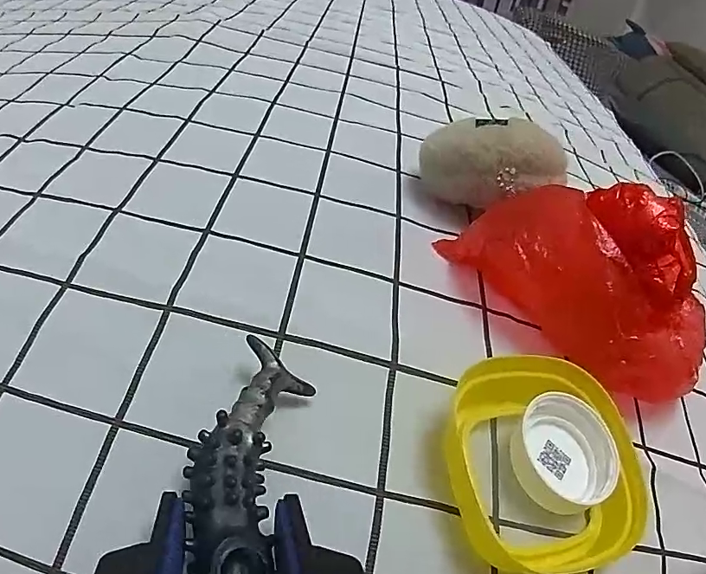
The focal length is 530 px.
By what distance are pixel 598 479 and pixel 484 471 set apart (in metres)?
0.042

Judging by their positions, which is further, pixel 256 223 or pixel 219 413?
pixel 256 223

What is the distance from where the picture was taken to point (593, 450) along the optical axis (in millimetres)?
167

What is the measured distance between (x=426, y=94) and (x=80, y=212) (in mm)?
293

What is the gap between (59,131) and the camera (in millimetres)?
244

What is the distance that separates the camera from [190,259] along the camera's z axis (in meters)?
0.193

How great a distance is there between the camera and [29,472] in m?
0.116

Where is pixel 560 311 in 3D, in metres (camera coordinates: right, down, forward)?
(0.080, 0.006, 0.193)

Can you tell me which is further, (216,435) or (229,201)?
(229,201)

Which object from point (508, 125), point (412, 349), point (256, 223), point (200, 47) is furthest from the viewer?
point (200, 47)

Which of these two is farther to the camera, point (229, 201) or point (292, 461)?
point (229, 201)

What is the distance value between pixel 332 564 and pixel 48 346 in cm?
11.6

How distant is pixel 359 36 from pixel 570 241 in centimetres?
38.6

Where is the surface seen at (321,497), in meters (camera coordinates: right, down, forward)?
(-0.007, 0.057, 0.138)

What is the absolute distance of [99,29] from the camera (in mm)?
381

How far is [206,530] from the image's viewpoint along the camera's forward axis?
106 millimetres

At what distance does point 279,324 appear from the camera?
18.1cm

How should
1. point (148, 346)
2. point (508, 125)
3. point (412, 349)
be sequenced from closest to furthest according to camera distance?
point (148, 346) → point (412, 349) → point (508, 125)

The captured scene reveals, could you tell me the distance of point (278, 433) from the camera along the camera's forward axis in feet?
0.488

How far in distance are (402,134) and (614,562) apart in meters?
0.263

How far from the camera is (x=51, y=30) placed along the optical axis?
0.370m

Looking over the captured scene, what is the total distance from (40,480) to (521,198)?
0.662ft

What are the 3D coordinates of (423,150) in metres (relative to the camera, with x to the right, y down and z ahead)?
(0.038, -0.070, 0.264)
